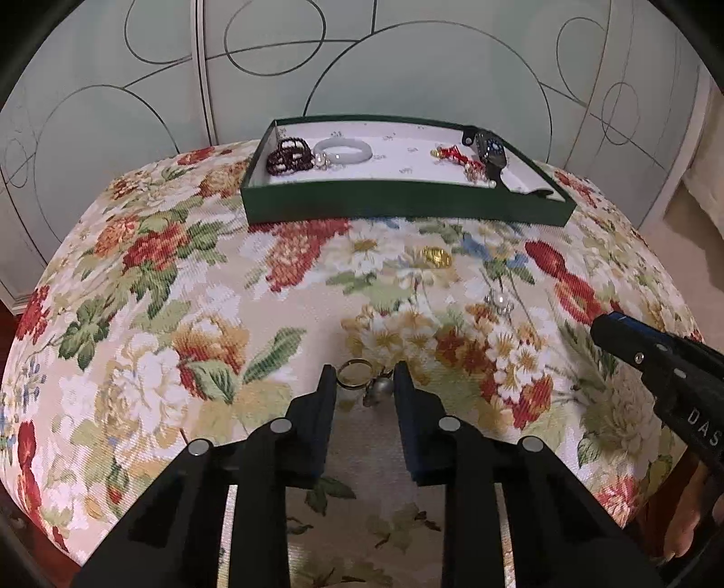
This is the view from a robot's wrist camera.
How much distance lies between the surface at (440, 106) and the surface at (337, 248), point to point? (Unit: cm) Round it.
36
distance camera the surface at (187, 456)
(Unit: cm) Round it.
6
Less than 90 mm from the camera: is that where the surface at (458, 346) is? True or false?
false
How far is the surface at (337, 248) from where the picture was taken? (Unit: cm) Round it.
19
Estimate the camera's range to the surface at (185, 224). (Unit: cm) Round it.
20
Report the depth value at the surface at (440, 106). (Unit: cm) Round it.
36
